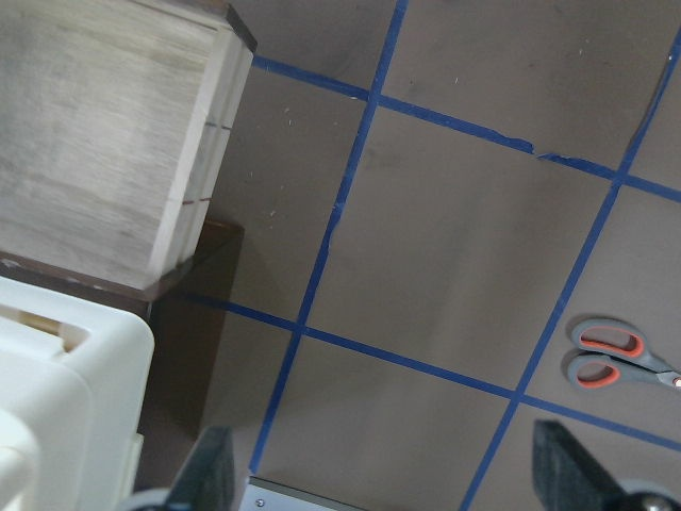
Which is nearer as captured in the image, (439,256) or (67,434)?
(67,434)

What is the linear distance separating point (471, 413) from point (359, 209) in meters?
0.25

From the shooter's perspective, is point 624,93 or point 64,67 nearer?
point 64,67

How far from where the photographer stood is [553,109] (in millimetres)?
440

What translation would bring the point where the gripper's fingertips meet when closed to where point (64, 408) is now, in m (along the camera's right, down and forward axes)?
(-0.136, 0.009, 0.059)

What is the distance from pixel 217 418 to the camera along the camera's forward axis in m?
0.54

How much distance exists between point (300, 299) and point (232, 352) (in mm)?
95

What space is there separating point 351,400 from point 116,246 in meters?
0.29

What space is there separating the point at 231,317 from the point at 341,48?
0.28m

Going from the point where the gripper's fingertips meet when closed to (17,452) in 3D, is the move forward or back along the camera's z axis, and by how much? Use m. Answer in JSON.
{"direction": "forward", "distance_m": 0.038}

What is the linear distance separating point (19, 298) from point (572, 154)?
1.449 ft

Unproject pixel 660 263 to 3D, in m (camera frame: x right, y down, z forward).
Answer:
(0.304, 0.006, 0.471)

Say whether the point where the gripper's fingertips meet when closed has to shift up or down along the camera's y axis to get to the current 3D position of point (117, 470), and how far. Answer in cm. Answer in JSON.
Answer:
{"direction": "down", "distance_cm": 7.5}

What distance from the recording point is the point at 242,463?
1.820 feet

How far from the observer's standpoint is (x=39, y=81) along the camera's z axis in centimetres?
34.1

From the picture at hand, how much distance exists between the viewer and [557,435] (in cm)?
13.2

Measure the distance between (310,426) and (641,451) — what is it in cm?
35.4

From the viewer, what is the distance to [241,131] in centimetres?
46.1

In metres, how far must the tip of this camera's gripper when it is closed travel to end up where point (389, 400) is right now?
0.38

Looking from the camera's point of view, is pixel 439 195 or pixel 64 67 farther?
pixel 439 195

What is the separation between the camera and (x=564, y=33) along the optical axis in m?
0.42

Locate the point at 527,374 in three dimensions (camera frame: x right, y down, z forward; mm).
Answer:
(191, 120, 508)

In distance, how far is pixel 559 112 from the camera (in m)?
0.44

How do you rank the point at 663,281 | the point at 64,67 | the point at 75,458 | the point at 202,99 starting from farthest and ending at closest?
the point at 663,281 > the point at 64,67 > the point at 202,99 > the point at 75,458

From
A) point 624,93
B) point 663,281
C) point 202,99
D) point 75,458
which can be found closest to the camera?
point 75,458

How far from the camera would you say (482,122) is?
0.45 meters

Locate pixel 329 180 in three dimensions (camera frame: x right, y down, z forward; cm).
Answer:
(-1.2, -7.3, 46.8)
